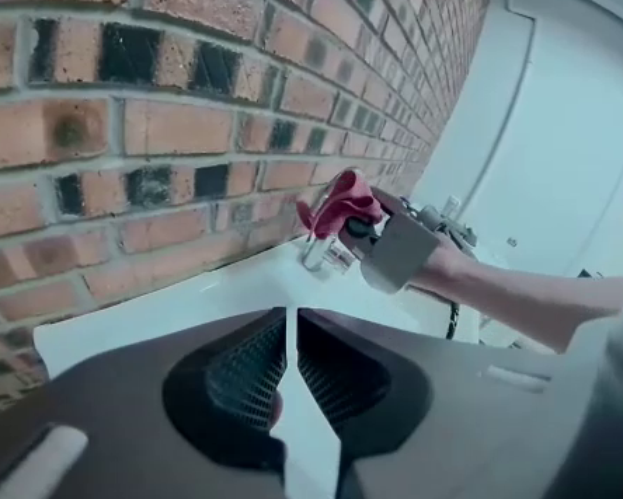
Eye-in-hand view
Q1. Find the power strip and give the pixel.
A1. I can't spot any power strip.

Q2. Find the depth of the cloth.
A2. The camera is 257 mm from the cloth.

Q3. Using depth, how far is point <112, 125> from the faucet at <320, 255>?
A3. ~412 mm

